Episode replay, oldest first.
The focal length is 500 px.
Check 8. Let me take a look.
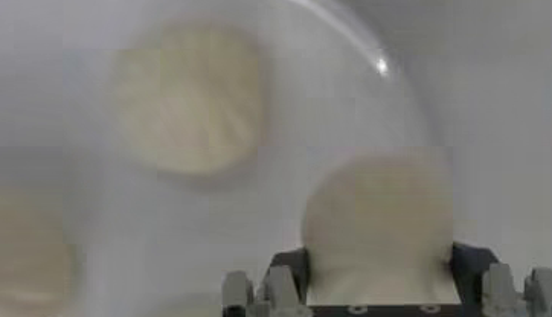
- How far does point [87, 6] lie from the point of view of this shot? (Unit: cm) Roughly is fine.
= 27
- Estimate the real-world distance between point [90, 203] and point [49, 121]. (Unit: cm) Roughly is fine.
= 5
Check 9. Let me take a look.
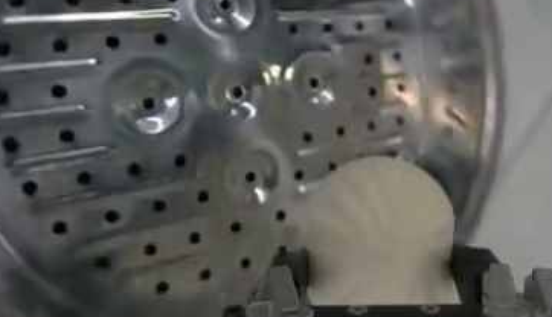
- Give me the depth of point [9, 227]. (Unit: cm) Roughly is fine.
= 27
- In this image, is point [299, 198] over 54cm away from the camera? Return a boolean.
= false
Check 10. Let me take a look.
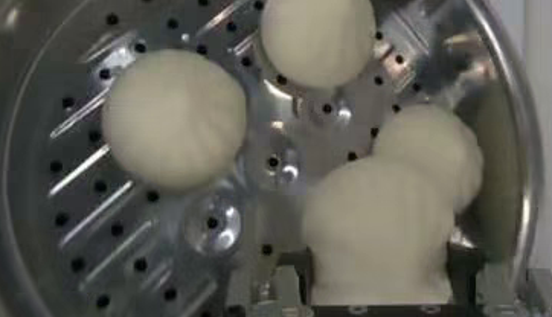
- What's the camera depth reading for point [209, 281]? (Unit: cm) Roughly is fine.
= 30
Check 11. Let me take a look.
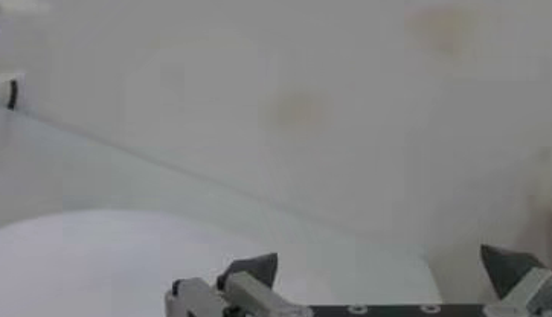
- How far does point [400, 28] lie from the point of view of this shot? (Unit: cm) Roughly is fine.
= 66
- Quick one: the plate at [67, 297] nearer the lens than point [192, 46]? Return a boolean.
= true
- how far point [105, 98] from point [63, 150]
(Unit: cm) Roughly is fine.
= 10
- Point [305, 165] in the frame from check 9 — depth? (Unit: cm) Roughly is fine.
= 33
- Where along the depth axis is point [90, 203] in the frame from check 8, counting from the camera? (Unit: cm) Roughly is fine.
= 28
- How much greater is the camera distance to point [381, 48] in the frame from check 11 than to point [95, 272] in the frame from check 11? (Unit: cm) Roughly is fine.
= 23
